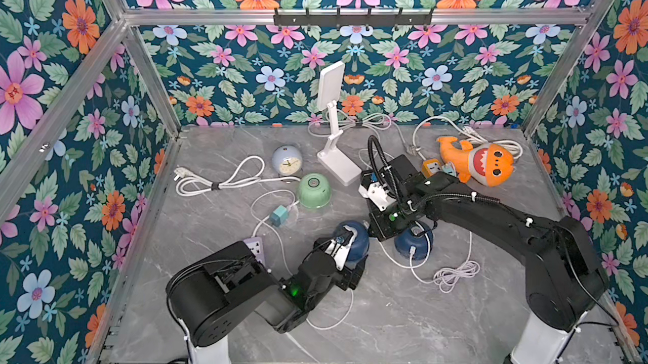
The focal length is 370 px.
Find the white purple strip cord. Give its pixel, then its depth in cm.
(249, 171), 111.6 cm
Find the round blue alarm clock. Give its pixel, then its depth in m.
(287, 160), 1.042 m
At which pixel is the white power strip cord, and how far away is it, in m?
(471, 134), 1.179 m
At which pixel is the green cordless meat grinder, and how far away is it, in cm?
(314, 189), 94.5 cm
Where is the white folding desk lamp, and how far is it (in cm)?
(330, 80), 86.7 cm
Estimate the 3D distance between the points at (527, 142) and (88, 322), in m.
1.363
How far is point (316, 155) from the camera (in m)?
1.138
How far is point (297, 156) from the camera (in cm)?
105.6
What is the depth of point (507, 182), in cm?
105.8
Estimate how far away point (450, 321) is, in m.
0.846
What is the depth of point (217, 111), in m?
1.219
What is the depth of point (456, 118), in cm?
124.1
